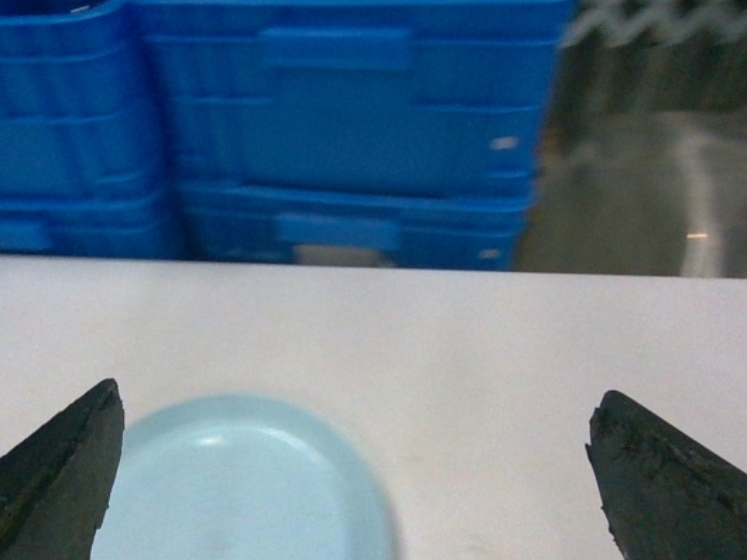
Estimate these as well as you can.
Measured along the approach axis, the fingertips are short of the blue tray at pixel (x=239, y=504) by 0.137 m.
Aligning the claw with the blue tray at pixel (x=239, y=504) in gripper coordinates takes 0.048 m to the left and 0.204 m down.
